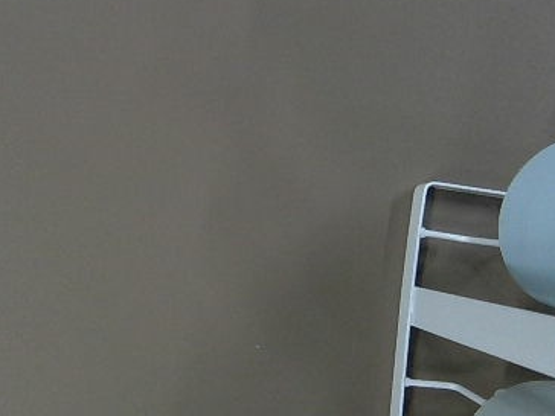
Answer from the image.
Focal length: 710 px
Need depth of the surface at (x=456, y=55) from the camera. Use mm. I'd say 399 mm.
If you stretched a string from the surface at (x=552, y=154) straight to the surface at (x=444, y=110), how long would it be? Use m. Around 0.095 m, point to point.
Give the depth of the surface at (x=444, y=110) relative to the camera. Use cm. That's 39.8 cm.
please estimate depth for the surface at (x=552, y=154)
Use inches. Estimated at 12.2 in.
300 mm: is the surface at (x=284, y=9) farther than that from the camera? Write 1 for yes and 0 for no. 1
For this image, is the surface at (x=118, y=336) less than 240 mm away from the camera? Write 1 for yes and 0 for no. 0
